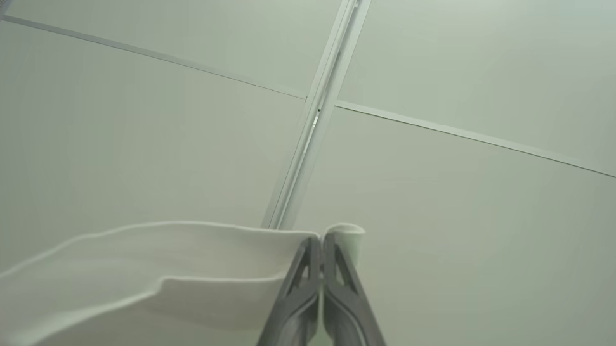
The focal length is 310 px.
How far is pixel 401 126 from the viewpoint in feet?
2.537

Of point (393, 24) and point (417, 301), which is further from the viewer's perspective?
point (393, 24)

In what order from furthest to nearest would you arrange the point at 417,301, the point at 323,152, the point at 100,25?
the point at 100,25 > the point at 323,152 > the point at 417,301

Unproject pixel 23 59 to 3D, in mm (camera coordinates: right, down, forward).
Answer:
(-797, -318, 912)

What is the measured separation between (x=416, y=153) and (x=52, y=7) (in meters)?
1.107

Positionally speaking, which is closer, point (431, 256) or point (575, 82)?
point (431, 256)

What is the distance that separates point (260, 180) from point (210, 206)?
0.441ft

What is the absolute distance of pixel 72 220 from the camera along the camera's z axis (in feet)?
2.516

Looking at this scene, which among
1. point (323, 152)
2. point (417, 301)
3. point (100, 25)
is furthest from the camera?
point (100, 25)

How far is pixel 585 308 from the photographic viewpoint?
2.007 feet

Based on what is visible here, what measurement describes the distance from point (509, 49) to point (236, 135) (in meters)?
0.714

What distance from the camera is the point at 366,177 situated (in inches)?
29.18

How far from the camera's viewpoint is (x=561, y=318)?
1.999 feet

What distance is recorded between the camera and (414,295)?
25.57 inches

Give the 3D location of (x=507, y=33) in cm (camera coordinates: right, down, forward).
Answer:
(50.6, -35.3, 82.7)

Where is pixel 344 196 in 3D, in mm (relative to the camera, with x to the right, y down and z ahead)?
(83, 54, 732)

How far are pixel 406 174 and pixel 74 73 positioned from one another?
3.020ft

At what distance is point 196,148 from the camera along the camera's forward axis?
800mm

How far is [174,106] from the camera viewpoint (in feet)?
2.756

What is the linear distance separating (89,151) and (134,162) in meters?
0.132

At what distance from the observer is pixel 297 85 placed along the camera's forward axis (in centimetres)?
82.5

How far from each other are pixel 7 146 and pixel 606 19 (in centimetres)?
161.3

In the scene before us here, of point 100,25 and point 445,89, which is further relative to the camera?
point 100,25
